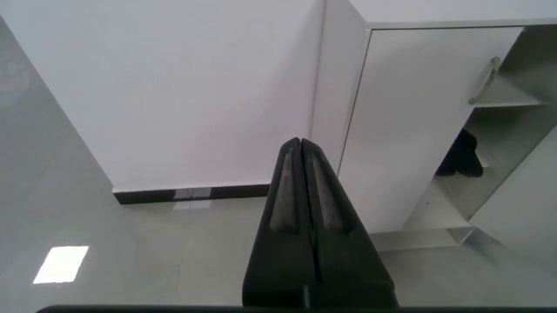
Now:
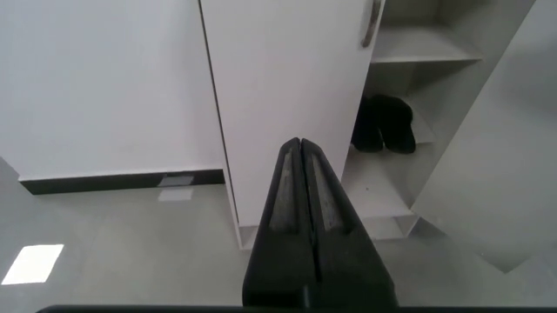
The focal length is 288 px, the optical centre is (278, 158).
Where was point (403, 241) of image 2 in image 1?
[455, 248]
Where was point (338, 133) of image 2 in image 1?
[432, 164]
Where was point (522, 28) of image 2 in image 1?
out of view
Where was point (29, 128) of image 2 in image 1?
[136, 148]
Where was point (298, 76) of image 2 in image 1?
[419, 125]
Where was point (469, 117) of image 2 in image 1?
[537, 152]
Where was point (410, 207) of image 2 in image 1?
[468, 219]
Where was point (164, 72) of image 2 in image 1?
[265, 104]
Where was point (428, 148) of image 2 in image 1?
[489, 172]
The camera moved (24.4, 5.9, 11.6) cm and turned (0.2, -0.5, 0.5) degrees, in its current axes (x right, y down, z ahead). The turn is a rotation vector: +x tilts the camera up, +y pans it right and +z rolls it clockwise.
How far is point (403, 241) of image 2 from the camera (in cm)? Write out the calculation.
Match in image 1: (455, 248)
Lens distortion: small
With the camera's turn undone = (455, 248) rotated by (-0.2, 0.5, -0.5) degrees = (459, 248)
Shift in x = 459 − 403 = 56 px
Pixels from centre = 459 − 278 = 181 px
Depth = (focal length × move right − pixels from centre × move ahead) / shift = (288 × 24.4 − 181 × 11.6) / 56 = (7027.2 − 2099.6) / 56 = 4927.6 / 56 = 88.0 cm
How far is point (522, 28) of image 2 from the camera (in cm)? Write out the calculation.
Match in image 1: out of view, so can't triangulate
Estimated depth ≈ 42.4 cm
